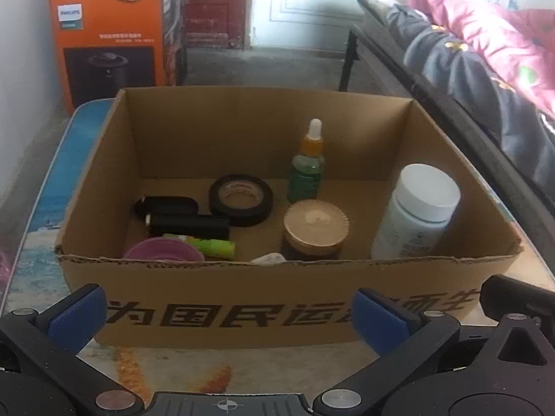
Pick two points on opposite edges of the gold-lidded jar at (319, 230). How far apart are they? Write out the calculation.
Physical size ≈ 5.3 cm
Edges: (283, 228), (348, 233)
Size in pixels = √((348 - 283)² + (233 - 228)²) = 65 px
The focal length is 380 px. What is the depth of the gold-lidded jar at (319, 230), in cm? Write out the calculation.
Distance from the camera = focal length × physical size / size in pixels = 380 × 5.3 / 65 = 31.0 cm
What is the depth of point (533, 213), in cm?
41.4
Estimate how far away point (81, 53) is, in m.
1.211
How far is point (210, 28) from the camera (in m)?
1.892
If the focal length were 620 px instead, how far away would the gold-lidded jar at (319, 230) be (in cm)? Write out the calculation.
Distance from the camera = focal length × physical size / size in pixels = 620 × 5.3 / 65 = 50.6 cm
